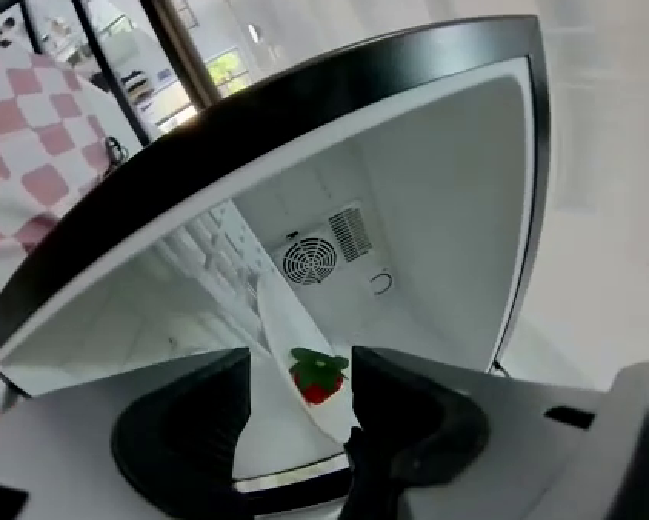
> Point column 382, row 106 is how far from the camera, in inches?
2.6 in
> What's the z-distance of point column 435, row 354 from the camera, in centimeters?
32.9 cm
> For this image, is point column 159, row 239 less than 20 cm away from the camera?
yes
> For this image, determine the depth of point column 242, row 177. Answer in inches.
2.6 in
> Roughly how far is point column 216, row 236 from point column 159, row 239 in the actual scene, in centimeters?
9.8 cm
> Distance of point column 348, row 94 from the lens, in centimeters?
6.2 cm
